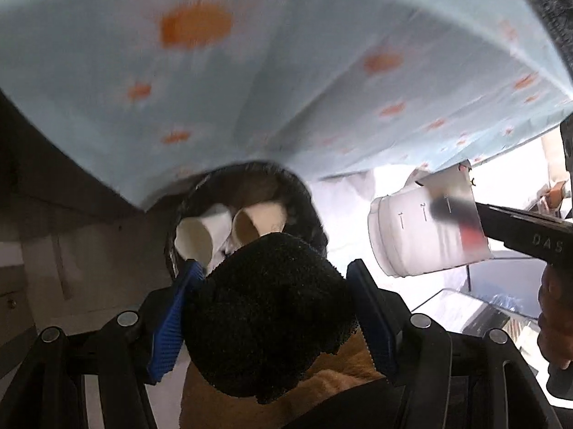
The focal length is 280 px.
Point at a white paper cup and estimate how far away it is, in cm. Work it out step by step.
Position in the image: (199, 236)
Edges: (184, 218), (222, 245)
Size in the image = √((222 − 184)² + (245 − 218)²) = 47 px
True size ≈ 6.7 cm
Distance = focal length × true size ÷ size in the image = 280 × 6.7 ÷ 47 = 39.9 cm
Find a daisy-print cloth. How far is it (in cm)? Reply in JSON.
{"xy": [171, 33], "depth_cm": 8.1}
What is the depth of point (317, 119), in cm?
22.9
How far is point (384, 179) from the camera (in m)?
1.034
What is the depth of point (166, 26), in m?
0.077
